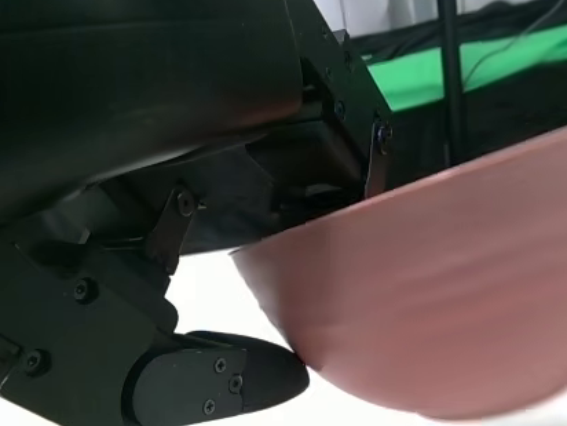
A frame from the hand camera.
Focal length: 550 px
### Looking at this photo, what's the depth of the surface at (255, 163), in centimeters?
12.1 centimeters.

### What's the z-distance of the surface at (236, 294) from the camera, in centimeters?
The depth is 46.1 centimeters.

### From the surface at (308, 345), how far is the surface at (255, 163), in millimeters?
41 millimeters

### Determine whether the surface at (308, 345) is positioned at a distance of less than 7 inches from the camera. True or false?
true

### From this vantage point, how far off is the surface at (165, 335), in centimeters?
Close to 10.4 centimeters.

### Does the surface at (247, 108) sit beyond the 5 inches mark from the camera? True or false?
false

